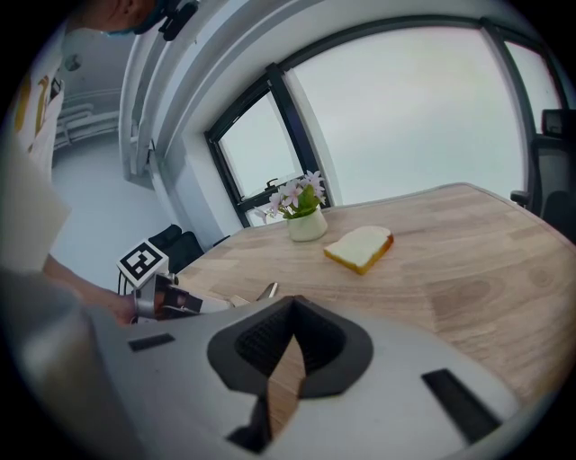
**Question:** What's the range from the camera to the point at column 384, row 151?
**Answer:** Approximately 26.2 inches.

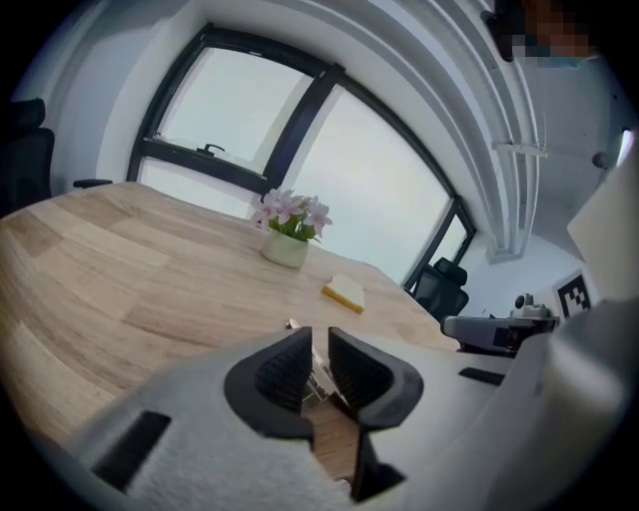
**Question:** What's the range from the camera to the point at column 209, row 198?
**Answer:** Approximately 29.6 inches.

